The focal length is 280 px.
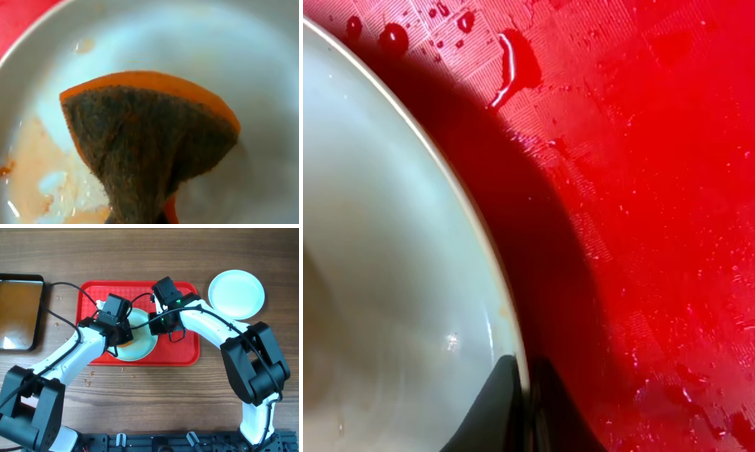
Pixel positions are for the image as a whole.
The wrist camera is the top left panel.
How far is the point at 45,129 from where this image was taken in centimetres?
11.9

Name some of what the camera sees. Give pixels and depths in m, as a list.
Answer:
- orange sponge (147, 153): 0.083 m

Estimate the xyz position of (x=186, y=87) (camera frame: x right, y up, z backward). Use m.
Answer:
(0.016, 0.011, -0.129)

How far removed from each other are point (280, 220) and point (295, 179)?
23mm

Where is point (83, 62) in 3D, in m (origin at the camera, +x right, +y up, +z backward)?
(-0.028, 0.021, -0.120)

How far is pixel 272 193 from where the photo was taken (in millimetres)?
145

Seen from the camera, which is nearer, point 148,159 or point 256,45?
point 148,159

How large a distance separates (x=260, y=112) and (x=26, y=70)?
108 millimetres

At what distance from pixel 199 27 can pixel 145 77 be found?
0.107 ft

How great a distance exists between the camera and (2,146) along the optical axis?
11.5 cm

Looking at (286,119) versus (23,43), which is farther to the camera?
(286,119)

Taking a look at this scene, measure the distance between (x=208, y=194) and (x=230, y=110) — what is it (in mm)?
42

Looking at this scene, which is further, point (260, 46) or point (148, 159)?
point (260, 46)

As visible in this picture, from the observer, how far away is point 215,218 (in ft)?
0.458

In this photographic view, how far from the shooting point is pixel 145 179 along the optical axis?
0.080 metres

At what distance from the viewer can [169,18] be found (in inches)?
4.87

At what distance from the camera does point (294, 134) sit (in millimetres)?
144

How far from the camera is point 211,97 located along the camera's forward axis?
0.132 metres
